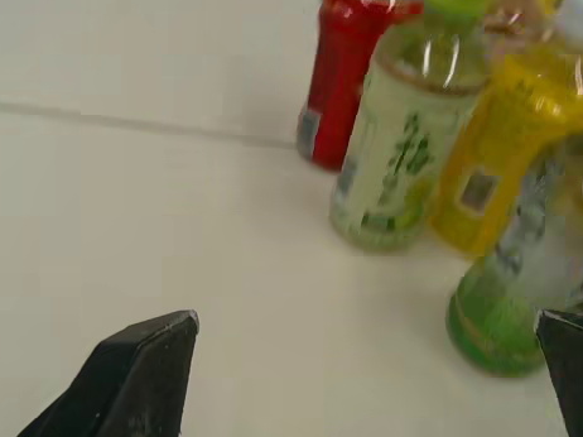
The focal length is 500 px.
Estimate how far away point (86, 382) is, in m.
0.068
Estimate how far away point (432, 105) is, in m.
0.242
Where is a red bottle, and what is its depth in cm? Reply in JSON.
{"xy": [364, 4], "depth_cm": 27.2}
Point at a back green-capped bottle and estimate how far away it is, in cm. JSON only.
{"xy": [428, 73], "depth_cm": 23.2}
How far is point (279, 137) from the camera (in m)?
0.380
